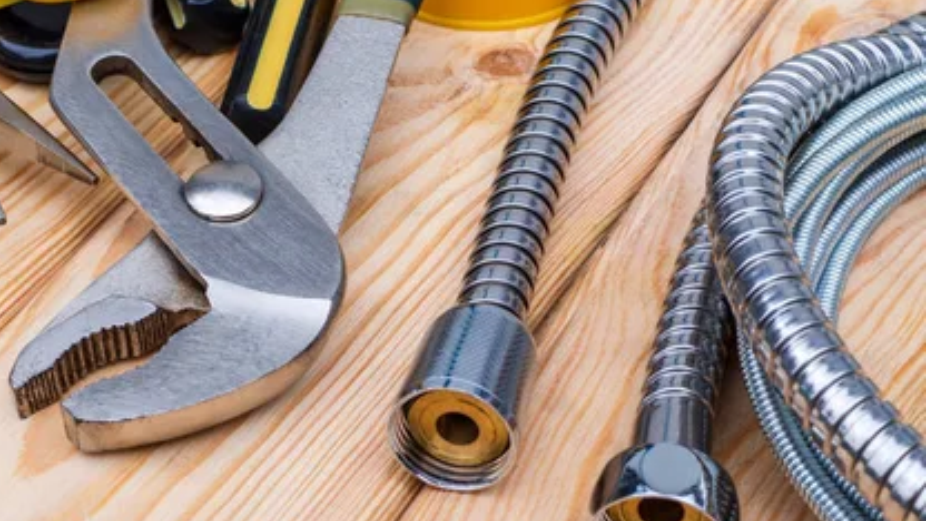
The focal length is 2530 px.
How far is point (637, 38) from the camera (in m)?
0.565
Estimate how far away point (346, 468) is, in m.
0.486
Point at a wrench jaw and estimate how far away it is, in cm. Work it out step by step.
Location: (179, 350)
Edge pixels: (10, 381), (335, 315)
Apparent span = √((335 - 10)² + (381 - 315)²) = 332 px
True span ≈ 6.4 cm
Distance from the camera = focal length × true span / apparent span = 2530 × 6.4 / 332 = 48.8 cm
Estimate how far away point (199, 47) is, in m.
0.562
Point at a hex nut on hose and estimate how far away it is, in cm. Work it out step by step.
Location: (464, 399)
Edge pixels: (437, 486), (493, 306)
Apparent span = √((493 - 437)² + (486 - 306)²) = 189 px
True span ≈ 3.5 cm
Distance from the camera = focal length × true span / apparent span = 2530 × 3.5 / 189 = 46.9 cm
